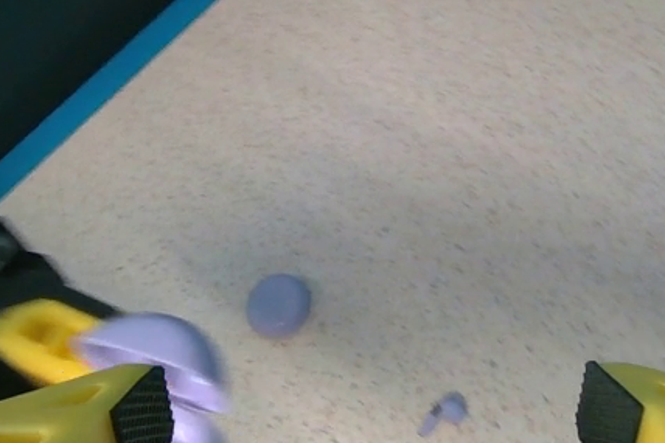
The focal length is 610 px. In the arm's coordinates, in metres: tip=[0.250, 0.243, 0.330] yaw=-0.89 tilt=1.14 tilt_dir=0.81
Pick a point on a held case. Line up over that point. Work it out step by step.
Held case: at (160, 345)
Going straight down, the gripper lands: below the image
Error right in the image ~ -0.072 m
Error up in the image ~ 0.032 m
Image right, in the arm's axes = (cos(yaw), sin(yaw)) = (cos(-0.89), sin(-0.89)) = (0.629, -0.777)
Image up, in the arm's axes = (-sin(yaw), cos(yaw)) = (0.777, 0.629)
Move = error right * image right + error up * image up = -0.072 * (0.629, -0.777) + 0.032 * (0.777, 0.629) = (-0.020, 0.076) m
Target = tip + move = (0.250, 0.243) + (-0.020, 0.076) = (0.230, 0.319) m
Distance to move = sqrt((-0.020)**2 + 0.076**2) = 0.079 m
Lined up already (within 0.02 m)? 0.079 >= 0.02, so no
